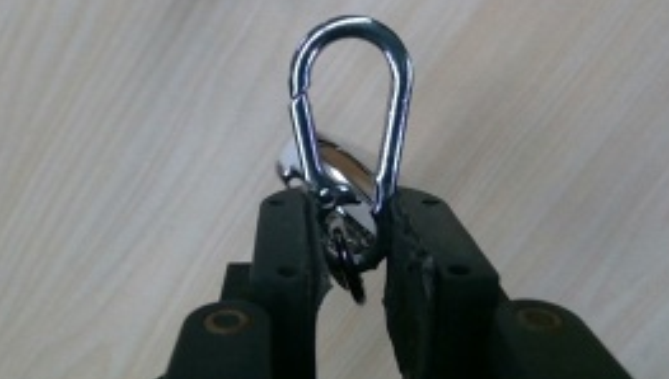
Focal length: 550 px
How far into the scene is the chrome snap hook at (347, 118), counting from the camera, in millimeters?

about 259 millimetres

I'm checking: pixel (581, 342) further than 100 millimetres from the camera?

no

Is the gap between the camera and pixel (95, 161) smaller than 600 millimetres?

yes

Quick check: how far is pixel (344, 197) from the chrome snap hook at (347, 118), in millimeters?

about 156 millimetres

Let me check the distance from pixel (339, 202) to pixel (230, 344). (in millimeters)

about 46 millimetres

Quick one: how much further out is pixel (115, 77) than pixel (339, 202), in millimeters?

about 159 millimetres

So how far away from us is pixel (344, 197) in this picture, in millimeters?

about 107 millimetres

